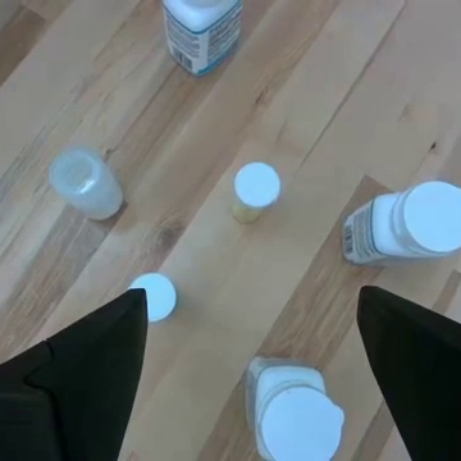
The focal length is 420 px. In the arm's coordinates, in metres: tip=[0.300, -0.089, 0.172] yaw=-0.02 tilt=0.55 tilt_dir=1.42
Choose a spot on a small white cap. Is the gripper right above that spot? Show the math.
Small white cap: pixel (161, 293)
Where the gripper would land: (209, 313)
Error right in the picture ≈ -0.030 m
Error up in the picture ≈ 0.009 m
Picture right, in the arm's axes = (cos(yaw), sin(yaw)) = (cos(-0.02), sin(-0.02)) = (1.000, -0.020)
Picture up, in the arm's axes = (-sin(yaw), cos(yaw)) = (0.020, 1.000)
Move = error right × picture right + error up × picture up = -0.030 × (1.000, -0.020) + 0.009 × (0.020, 1.000) = (-0.030, 0.010) m
Goal = tip + move = (0.300, -0.089) + (-0.030, 0.010) = (0.270, -0.079) m
Distance to move = √((-0.030)² + 0.010²) = 0.032 m
Lined up (within 0.02 m)? 0.032 ≥ 0.02, so no
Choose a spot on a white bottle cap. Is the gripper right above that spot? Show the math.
White bottle cap: pixel (301, 427)
Where the gripper would land: (209, 313)
Error right in the picture ≈ 0.038 m
Error up in the picture ≈ -0.054 m
Picture right, in the arm's axes = (cos(yaw), sin(yaw)) = (cos(-0.02), sin(-0.02)) = (1.000, -0.020)
Picture up, in the arm's axes = (-sin(yaw), cos(yaw)) = (0.020, 1.000)
Move = error right × picture right + error up × picture up = 0.038 × (1.000, -0.020) + (-0.054) × (0.020, 1.000) = (0.037, -0.055) m
Goal = tip + move = (0.300, -0.089) + (0.037, -0.055) = (0.337, -0.144) m
Distance to move = √(0.037² + (-0.055)²) = 0.066 m
Lined up (within 0.02 m)? 0.066 ≥ 0.02, so no
